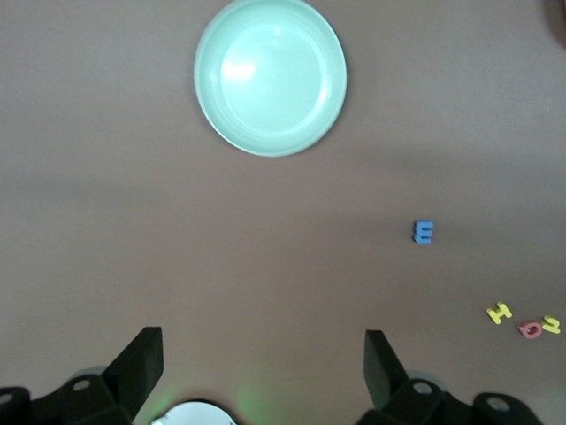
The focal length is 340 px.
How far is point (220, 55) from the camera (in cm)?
45.8
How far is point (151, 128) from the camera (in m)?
0.498
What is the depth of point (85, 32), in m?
0.459
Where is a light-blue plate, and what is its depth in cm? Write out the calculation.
Location: (270, 62)
Endpoints: (195, 78), (346, 78)
Span in pixels = 346 − 195 = 151 px
Actual span ≈ 20.0 cm
Depth = focal length × actual span / span in pixels = 340 × 20.0 / 151 = 45.0 cm
